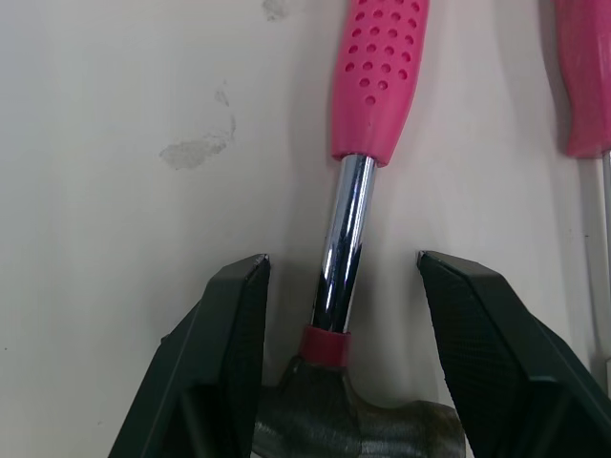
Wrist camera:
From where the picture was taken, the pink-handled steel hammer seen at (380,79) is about 9.4 cm away.
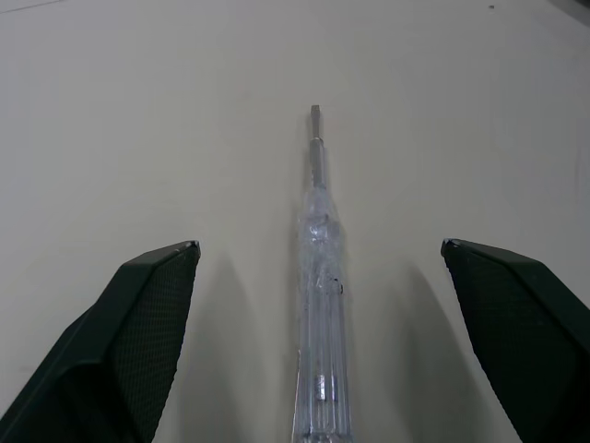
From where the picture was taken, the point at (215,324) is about 11.1 cm away.
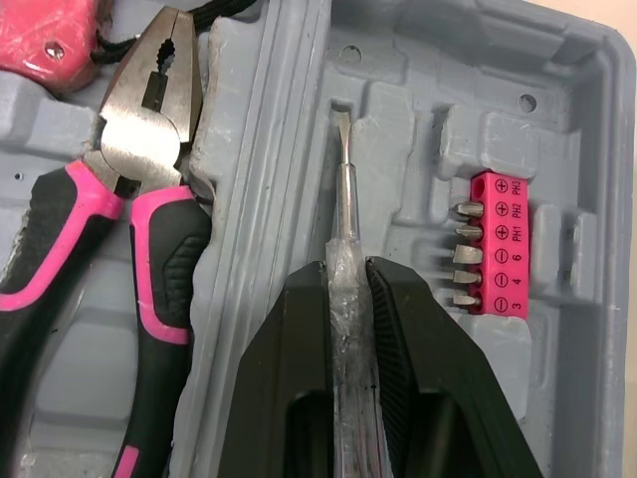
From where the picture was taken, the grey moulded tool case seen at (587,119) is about 14.4 cm away.
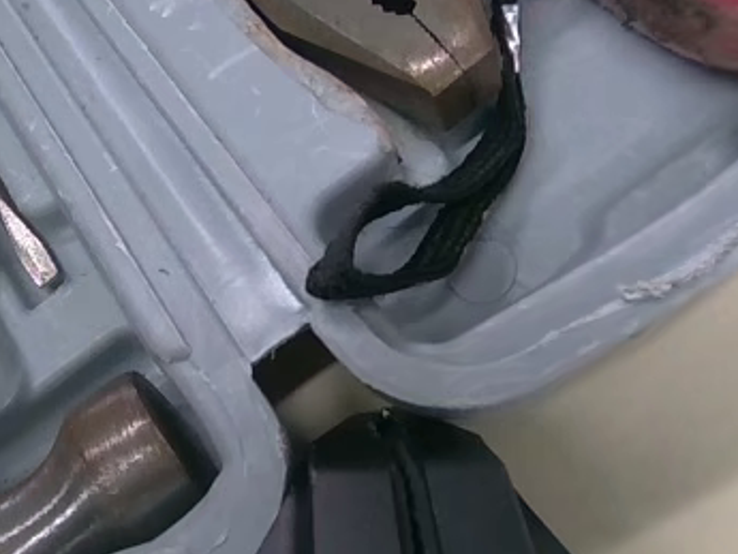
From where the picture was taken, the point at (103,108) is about 11.0 cm away.
